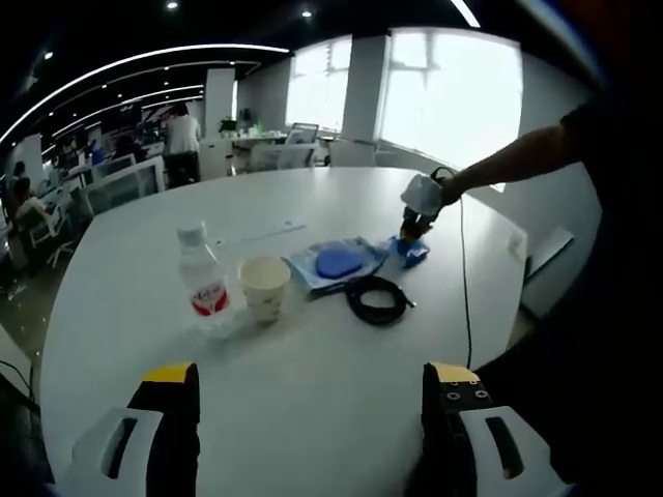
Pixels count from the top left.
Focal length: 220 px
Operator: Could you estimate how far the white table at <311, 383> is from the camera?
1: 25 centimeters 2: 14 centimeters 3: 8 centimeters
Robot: 1
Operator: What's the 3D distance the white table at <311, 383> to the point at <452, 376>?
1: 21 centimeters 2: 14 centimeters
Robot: 1
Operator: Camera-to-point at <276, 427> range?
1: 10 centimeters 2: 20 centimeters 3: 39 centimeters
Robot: 2
